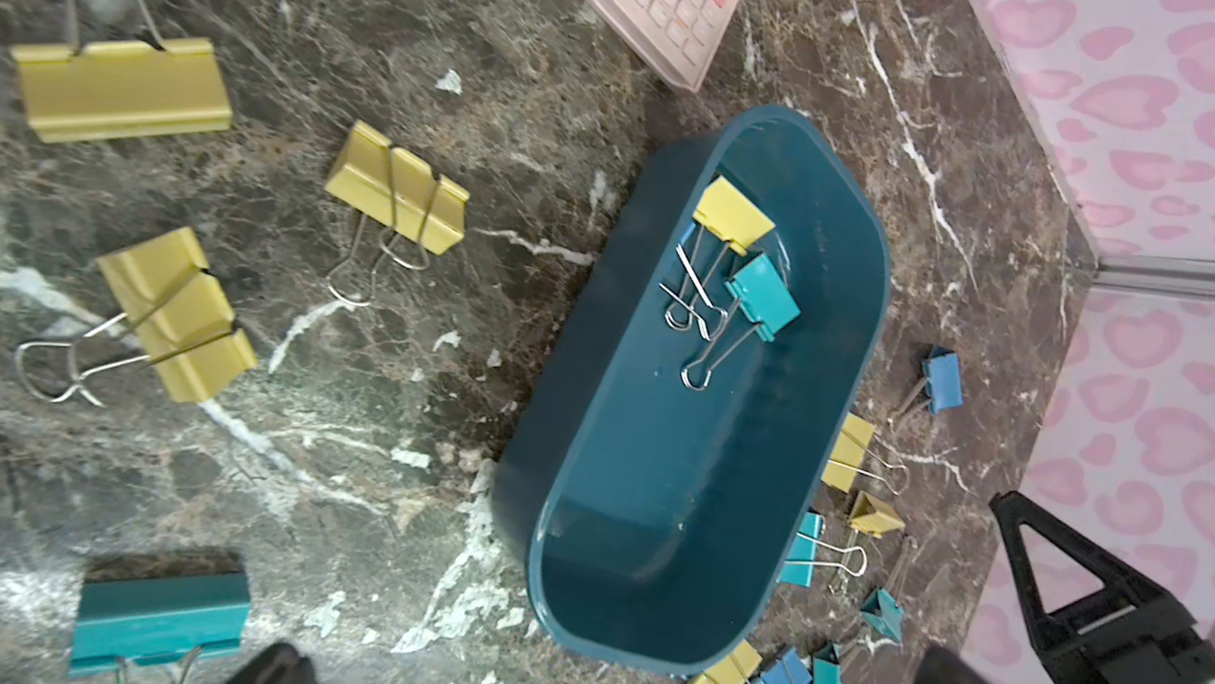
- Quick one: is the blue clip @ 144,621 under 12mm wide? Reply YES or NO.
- NO
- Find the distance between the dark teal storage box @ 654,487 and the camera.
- 357mm
